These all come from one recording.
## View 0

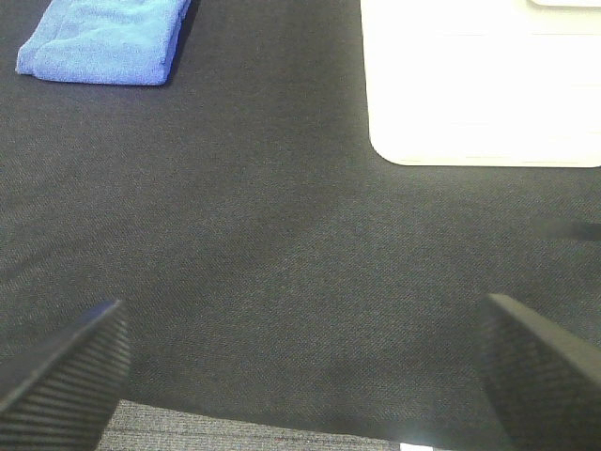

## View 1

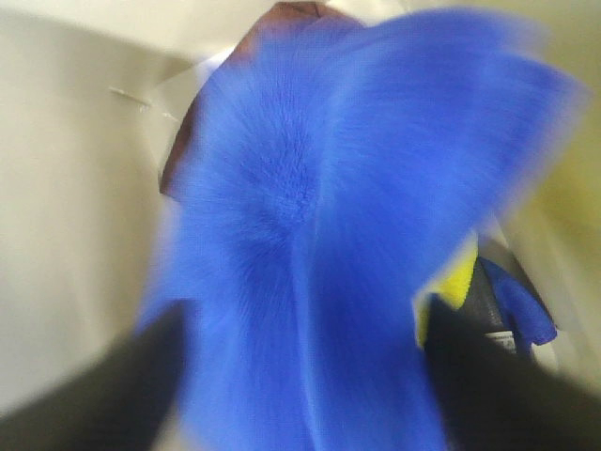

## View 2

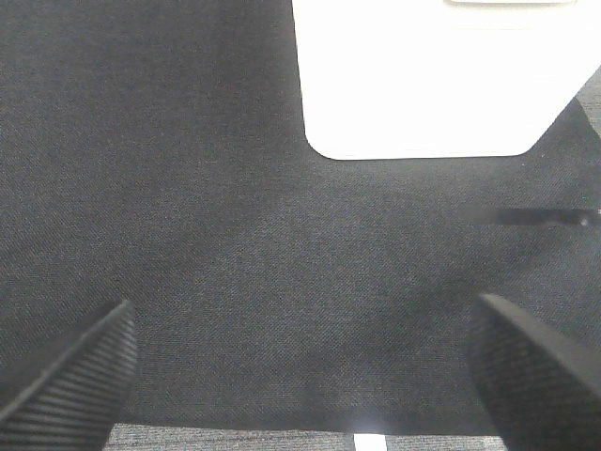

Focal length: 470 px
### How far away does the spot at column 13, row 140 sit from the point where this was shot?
around 42.7cm

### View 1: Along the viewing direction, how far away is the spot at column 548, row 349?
around 32.0cm

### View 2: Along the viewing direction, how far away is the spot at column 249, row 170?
around 41.9cm

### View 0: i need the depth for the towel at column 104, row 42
around 50.4cm

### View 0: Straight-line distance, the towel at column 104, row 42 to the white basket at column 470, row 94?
around 37.8cm

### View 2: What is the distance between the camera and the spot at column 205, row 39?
around 51.5cm

